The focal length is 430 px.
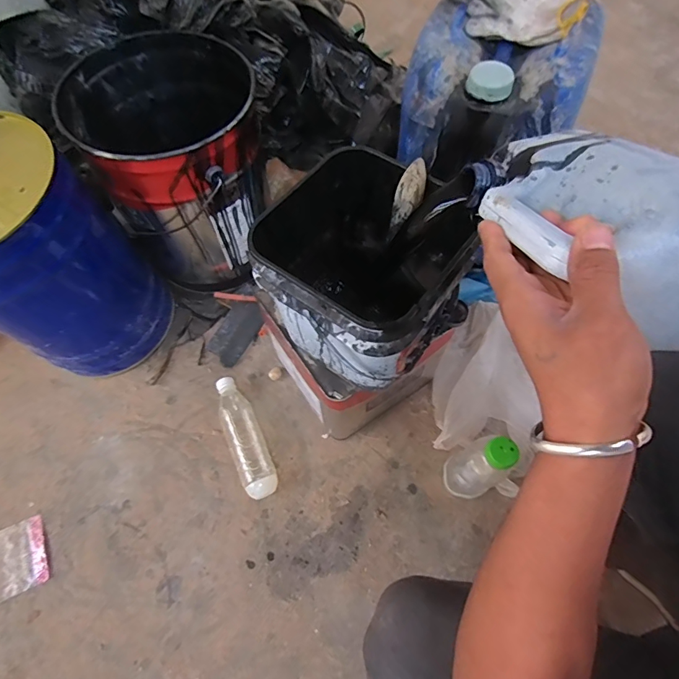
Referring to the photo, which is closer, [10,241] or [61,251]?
[10,241]

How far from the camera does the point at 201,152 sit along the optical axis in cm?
60.3

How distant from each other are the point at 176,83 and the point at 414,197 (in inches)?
22.00

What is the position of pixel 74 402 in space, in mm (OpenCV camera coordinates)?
(-497, 118, 803)

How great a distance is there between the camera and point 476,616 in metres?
0.309

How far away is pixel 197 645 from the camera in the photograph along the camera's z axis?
63.9cm

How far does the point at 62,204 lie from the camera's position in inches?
23.04

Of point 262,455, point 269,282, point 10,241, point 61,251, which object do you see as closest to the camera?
point 269,282

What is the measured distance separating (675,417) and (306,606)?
563 millimetres

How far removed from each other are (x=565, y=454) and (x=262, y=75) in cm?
78.9

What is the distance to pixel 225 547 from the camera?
2.311 ft

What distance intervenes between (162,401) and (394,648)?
0.590 metres

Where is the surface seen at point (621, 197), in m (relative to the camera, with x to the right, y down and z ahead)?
(0.180, -0.090, 0.273)

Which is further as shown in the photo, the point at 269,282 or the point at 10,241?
the point at 10,241

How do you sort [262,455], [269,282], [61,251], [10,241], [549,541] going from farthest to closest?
1. [262,455]
2. [61,251]
3. [10,241]
4. [269,282]
5. [549,541]

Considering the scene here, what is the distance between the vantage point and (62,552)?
27.35 inches

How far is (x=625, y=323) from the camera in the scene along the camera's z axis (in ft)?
0.710

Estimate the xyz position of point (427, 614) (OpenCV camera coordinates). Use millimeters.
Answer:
(82, 257, 399)

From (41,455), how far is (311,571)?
0.514 meters

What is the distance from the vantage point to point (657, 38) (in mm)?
1288

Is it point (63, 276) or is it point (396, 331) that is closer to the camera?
point (396, 331)

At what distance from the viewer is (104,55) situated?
684 mm

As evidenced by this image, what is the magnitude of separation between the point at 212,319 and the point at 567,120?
700 mm
